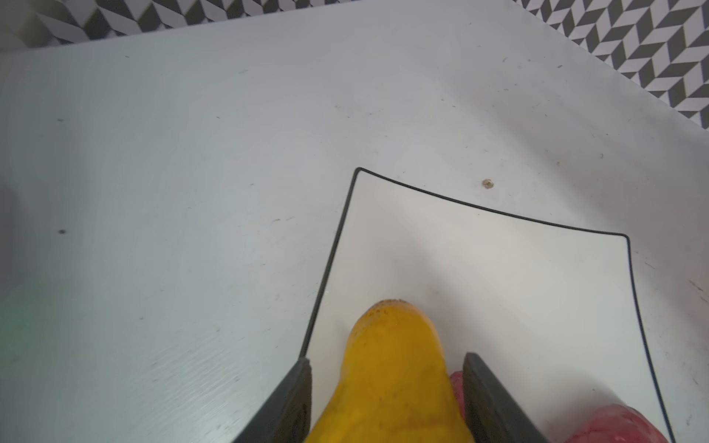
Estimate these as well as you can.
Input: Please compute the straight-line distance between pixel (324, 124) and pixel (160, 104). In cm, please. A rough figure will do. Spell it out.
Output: Fifteen centimetres.
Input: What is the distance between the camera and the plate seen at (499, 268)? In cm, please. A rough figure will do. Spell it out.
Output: Nineteen centimetres.
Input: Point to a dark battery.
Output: Not visible.
